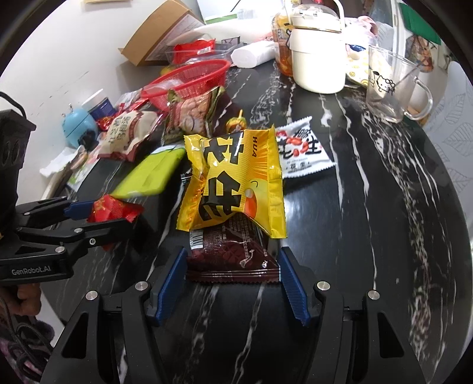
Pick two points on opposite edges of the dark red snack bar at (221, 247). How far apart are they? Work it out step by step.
True size: about 5.1 cm
Endpoints: (190, 247), (266, 247)
Size in the image = 266 - 190 = 76 px
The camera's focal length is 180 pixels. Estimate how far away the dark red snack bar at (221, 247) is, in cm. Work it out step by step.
Distance from the camera = focal length * true size / size in the image = 180 * 5.1 / 76 = 12.1 cm
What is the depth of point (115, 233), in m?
0.123
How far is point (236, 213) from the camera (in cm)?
11.5
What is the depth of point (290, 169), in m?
0.149
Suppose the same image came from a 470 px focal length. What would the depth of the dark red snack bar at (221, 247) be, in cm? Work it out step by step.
Distance from the camera = focal length * true size / size in the image = 470 * 5.1 / 76 = 31.5 cm
